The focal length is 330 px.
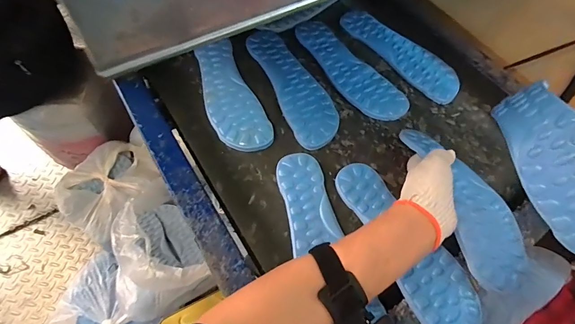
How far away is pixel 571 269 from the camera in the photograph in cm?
52.5

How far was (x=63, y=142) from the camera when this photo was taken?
3.434 ft

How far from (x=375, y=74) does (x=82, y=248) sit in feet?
3.462

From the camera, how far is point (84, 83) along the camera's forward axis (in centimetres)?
93.4

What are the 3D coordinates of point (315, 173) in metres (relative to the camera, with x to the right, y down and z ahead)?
(0.039, 0.016, 0.462)

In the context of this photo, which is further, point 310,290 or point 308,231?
point 308,231

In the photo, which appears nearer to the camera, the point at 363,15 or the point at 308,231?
the point at 308,231

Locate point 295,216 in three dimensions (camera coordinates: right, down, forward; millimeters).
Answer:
(10, 72, 429)

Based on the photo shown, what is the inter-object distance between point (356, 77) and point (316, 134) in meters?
0.137

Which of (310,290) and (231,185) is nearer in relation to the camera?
(310,290)

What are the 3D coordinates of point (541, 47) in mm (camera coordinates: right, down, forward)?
(426, -192, 553)

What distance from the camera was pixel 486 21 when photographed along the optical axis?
0.604 m

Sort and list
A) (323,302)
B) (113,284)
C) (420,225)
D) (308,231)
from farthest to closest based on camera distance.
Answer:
(113,284)
(308,231)
(420,225)
(323,302)

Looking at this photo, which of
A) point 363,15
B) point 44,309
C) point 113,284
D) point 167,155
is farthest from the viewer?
point 44,309

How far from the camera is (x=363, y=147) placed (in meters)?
0.500

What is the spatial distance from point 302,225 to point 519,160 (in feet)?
0.829

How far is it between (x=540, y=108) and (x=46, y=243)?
51.08 inches

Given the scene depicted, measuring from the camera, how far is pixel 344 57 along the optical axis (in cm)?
57.6

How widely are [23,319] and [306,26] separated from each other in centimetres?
112.2

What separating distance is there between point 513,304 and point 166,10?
58.5 centimetres

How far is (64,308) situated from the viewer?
81.1cm

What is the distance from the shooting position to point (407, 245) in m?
0.309

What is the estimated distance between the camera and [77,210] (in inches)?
35.34
